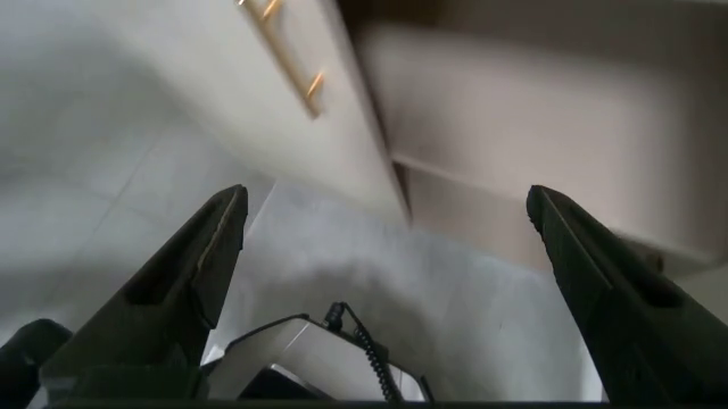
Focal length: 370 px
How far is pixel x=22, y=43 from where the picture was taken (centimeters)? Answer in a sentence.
The depth of pixel x=22, y=43 is 44.1 centimeters.

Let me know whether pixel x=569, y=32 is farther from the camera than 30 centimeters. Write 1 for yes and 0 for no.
1

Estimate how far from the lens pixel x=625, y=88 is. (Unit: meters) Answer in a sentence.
Pixel x=625, y=88 appears at a camera distance of 0.493 meters.

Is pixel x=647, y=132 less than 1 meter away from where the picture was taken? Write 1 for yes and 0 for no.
1

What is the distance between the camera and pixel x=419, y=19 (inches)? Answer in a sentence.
From where the picture was taken, pixel x=419, y=19 is about 23.2 inches away.

